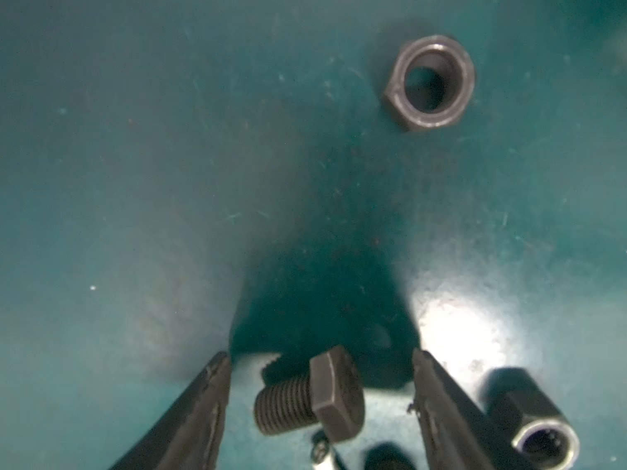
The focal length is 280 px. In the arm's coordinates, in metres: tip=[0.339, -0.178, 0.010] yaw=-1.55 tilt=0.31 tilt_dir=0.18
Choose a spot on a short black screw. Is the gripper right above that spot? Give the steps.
Short black screw: at (314, 396)
Where the gripper would land: (318, 375)
Offset right in the picture ≈ -0.001 m
Offset up in the picture ≈ 0.005 m, after correcting for the viewing angle (in raw pixels, the point is below the landing spot)
Picture right, in the arm's axes = (cos(yaw), sin(yaw)) = (cos(-1.55), sin(-1.55)) = (0.021, -1.000)
Picture up, in the arm's axes = (-sin(yaw), cos(yaw)) = (1.000, 0.021)
Move = offset right * picture right + offset up * picture up = -0.001 * (0.021, -1.000) + 0.005 * (1.000, 0.021) = (0.005, 0.001) m
New position = tip + move = (0.339, -0.178) + (0.005, 0.001) = (0.344, -0.177) m
Length of the move = sqrt(0.005^2 + 0.001^2) = 0.005 m
Lined up (within 0.02 m)? 0.005 < 0.02, so yes
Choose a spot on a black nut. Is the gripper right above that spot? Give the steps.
Black nut: at (428, 87)
Where the gripper would land: (318, 375)
Offset right in the picture ≈ 0.031 m
Offset up in the picture ≈ 0.086 m
Picture right, in the arm's axes = (cos(yaw), sin(yaw)) = (cos(-1.55), sin(-1.55)) = (0.021, -1.000)
Picture up, in the arm's axes = (-sin(yaw), cos(yaw)) = (1.000, 0.021)
Move = offset right * picture right + offset up * picture up = 0.031 * (0.021, -1.000) + 0.086 * (1.000, 0.021) = (0.087, -0.029) m
New position = tip + move = (0.339, -0.178) + (0.087, -0.029) = (0.426, -0.207) m
Length of the move = sqrt(0.087^2 + (-0.029)^2) = 0.092 m
Lined up (within 0.02 m)? 0.092 >= 0.02, so no
